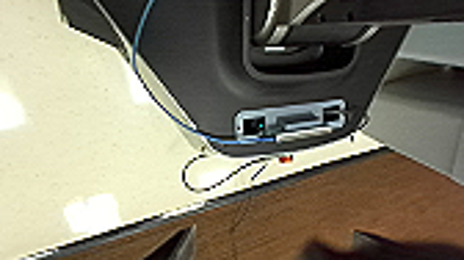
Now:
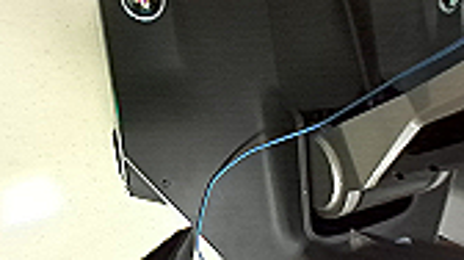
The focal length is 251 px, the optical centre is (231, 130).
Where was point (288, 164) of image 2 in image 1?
out of view
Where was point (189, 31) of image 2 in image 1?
out of view
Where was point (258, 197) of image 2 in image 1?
[200, 24]
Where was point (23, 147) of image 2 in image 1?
out of view
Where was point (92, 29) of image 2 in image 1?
out of view
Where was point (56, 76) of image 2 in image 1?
out of view
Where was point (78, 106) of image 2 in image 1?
out of view
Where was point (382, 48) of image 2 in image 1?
out of view
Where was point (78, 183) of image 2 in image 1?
[19, 38]
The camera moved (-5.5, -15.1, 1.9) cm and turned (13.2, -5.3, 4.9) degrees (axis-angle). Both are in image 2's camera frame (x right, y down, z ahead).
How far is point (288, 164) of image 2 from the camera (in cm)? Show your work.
Same point in image 1: out of view, so can't triangulate
Depth by eye ~ 33.7 cm
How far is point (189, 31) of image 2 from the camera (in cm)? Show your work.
Same point in image 1: out of view, so can't triangulate
Depth by eye ~ 33.2 cm
